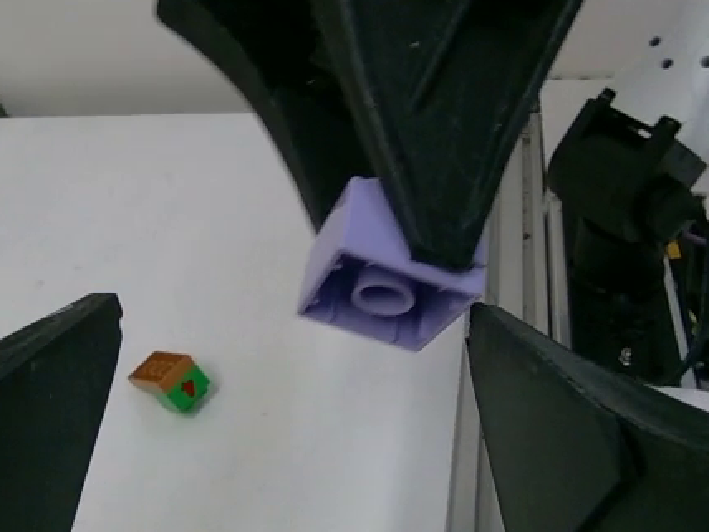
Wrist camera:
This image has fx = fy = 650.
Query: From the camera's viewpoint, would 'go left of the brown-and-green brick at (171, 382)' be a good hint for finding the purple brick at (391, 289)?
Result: no
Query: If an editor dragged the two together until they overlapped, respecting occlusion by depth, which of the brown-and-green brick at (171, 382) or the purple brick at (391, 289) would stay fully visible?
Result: the purple brick
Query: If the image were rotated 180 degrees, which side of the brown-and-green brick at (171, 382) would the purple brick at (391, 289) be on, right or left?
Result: left
